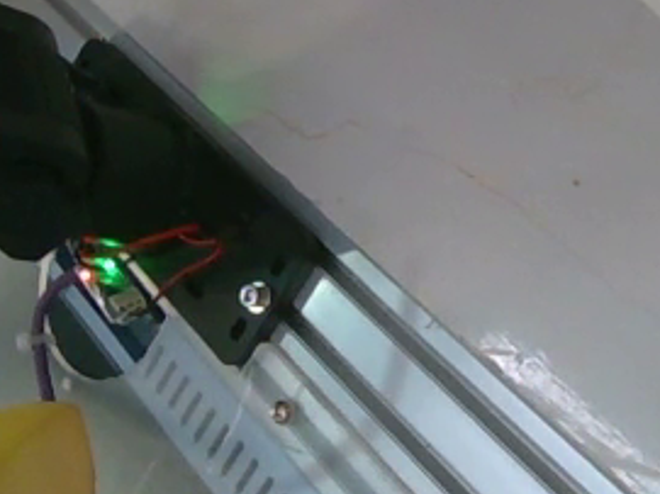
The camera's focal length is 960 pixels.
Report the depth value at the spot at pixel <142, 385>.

48.1 cm

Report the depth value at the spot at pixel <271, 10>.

45.7 cm

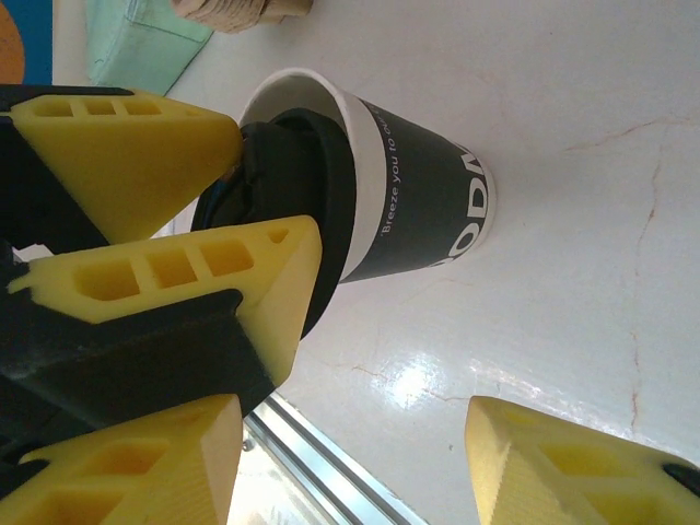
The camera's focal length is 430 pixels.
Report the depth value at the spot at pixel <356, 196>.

12.9 cm

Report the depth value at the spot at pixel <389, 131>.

15.0 cm

